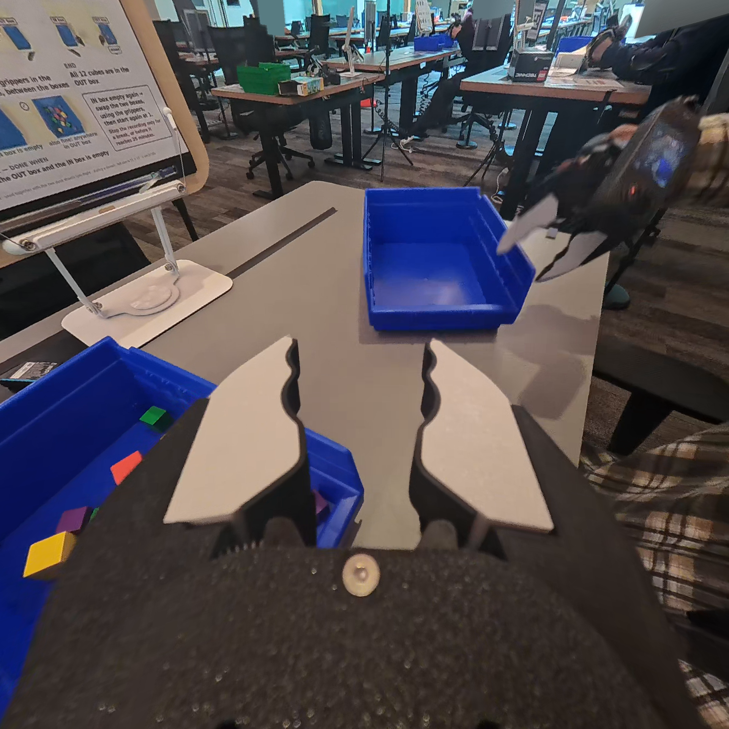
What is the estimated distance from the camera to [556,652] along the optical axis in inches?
1.66

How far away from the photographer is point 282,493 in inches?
2.66

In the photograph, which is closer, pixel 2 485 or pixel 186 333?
pixel 2 485

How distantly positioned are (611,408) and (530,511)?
4.981ft

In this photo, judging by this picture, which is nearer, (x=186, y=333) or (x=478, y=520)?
(x=478, y=520)

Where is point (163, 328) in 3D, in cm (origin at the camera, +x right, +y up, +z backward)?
(-30.4, 5.4, -46.3)

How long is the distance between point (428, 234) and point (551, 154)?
1671 mm

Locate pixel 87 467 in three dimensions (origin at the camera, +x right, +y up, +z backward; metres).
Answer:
(-0.292, -0.109, -0.323)

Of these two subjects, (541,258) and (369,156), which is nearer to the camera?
(541,258)

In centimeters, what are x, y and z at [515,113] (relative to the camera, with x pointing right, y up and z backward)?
(216.2, 359.0, -437.1)

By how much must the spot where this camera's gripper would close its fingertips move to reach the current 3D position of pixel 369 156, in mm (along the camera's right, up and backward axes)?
(53, 2300, -3249)

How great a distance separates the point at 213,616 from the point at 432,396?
0.243ft

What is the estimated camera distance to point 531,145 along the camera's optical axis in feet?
5.184

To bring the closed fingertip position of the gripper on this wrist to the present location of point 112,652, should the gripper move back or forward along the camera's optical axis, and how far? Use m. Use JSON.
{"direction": "back", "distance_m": 0.102}

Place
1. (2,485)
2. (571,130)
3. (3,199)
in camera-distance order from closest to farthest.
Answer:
(2,485)
(3,199)
(571,130)

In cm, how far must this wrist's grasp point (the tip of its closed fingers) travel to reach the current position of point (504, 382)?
31.1

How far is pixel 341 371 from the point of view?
1.341 feet

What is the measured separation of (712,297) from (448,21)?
15.853 ft

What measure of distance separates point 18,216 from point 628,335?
6.659ft

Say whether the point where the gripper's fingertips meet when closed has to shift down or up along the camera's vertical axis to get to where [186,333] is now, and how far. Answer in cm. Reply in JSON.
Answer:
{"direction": "up", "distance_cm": 3.6}

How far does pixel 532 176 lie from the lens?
2.520m

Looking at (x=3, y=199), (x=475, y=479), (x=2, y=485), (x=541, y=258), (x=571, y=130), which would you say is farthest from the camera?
(x=571, y=130)

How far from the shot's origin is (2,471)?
0.265 meters

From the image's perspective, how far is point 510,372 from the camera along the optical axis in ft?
1.325

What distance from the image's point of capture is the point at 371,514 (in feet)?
0.955

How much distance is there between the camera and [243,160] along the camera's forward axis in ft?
10.990

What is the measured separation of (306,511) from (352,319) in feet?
0.951
